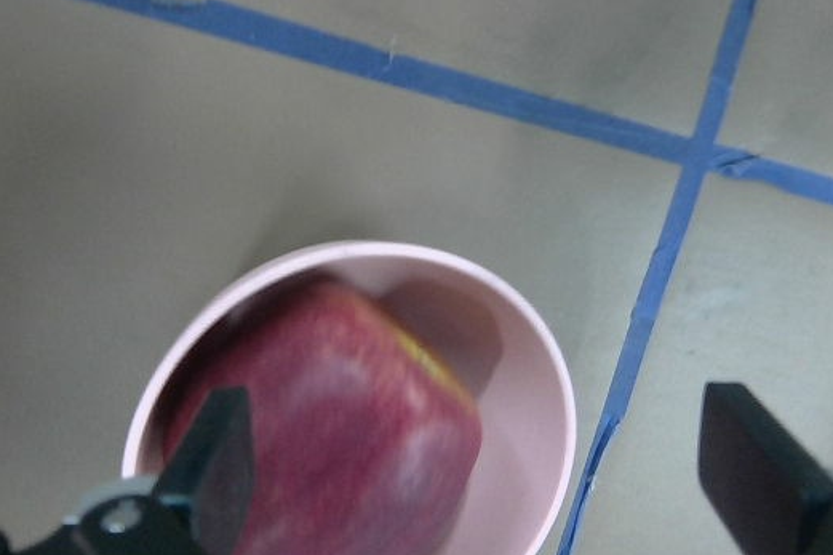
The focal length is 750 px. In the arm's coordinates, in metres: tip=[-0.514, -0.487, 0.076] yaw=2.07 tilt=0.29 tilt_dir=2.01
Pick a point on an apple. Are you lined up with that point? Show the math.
Apple: pixel (365, 423)
Spot straight below the gripper: (390, 298)
Error right in the image ≈ -0.016 m
Error up in the image ≈ -0.022 m
Image right, in the arm's axes = (cos(yaw), sin(yaw)) = (cos(2.07), sin(2.07)) = (-0.479, 0.878)
Image up, in the arm's axes = (-sin(yaw), cos(yaw)) = (-0.878, -0.479)
Move = error right · image right + error up · image up = -0.016 · (-0.479, 0.878) + (-0.022) · (-0.878, -0.479) = (0.027, -0.004) m
Goal = tip + move = (-0.514, -0.487) + (0.027, -0.004) = (-0.487, -0.491) m
Distance to move = √(0.027² + (-0.004)²) = 0.027 m
Lined up (within 0.02 m)? 0.027 ≥ 0.02, so no
